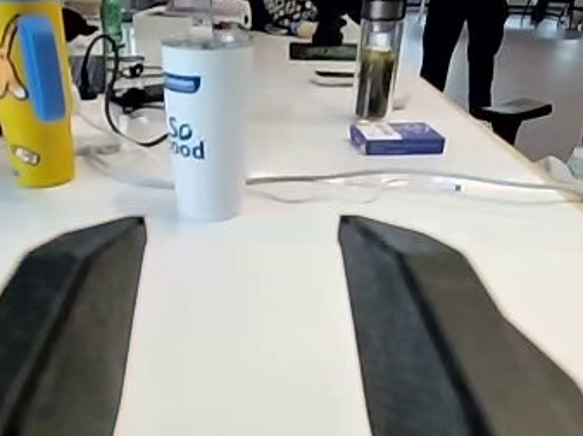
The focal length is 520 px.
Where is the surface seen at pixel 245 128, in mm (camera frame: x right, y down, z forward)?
(-44, -85, 494)

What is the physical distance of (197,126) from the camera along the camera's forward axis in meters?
0.462

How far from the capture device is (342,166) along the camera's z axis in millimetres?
655

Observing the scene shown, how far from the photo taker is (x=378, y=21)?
76.7cm

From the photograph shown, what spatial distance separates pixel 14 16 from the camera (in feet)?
1.561

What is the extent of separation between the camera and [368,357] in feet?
0.282

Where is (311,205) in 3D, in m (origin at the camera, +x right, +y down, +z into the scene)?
(0.020, -0.013, 0.548)

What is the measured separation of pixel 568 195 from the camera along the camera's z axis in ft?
2.001

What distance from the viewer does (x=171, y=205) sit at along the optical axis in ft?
1.744

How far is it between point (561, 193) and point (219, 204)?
0.374 metres

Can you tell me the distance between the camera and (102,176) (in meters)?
0.594

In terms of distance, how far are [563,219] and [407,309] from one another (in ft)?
1.795

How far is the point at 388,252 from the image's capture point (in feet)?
0.256

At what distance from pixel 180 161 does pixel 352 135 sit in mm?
330

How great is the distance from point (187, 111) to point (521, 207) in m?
0.359

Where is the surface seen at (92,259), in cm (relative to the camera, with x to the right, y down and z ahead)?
(-2.8, 0.6, 7.0)

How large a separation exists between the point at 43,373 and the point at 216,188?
1.457 feet
